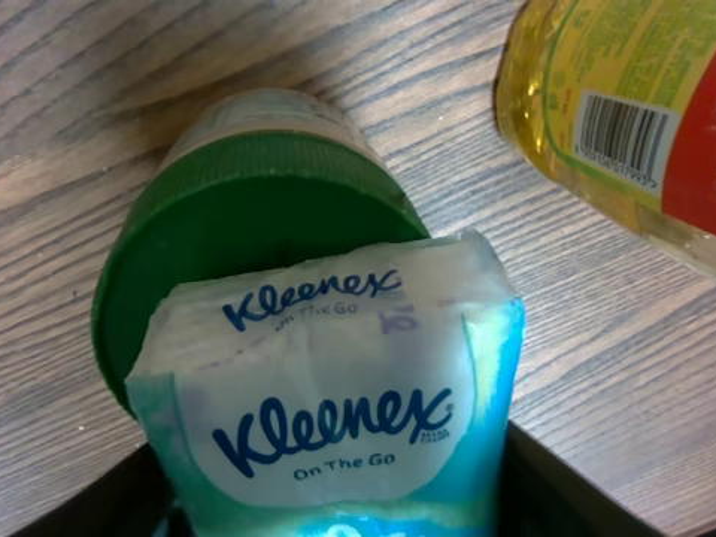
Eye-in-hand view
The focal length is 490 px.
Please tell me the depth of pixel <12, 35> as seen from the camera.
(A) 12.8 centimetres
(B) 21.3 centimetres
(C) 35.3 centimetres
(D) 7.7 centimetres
A
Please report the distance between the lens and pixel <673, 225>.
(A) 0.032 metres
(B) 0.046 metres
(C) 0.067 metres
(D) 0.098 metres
D
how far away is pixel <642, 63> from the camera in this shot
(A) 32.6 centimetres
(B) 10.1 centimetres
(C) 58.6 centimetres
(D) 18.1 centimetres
B
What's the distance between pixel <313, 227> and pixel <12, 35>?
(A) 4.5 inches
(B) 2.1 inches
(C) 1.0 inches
A
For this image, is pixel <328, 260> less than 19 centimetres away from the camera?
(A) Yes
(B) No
A
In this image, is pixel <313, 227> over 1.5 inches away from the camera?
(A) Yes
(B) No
A
